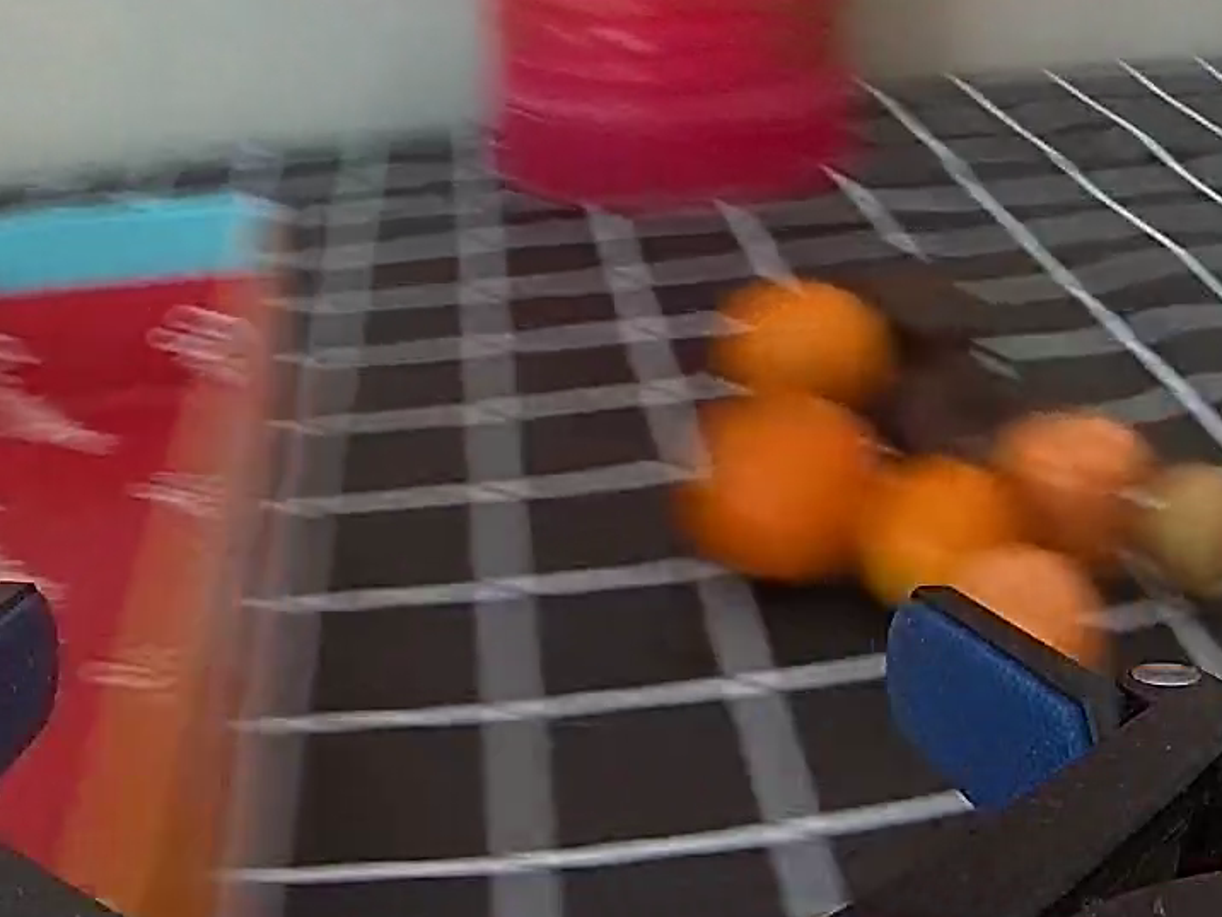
Can you tell how far the small orange at (785, 468) is from the camera? In cm, please. Digits only. Answer: 24.5
Estimate the small orange at (785, 468)'s real width, not how big it looks in the image. In cm, please. Digits only. Answer: 3.4
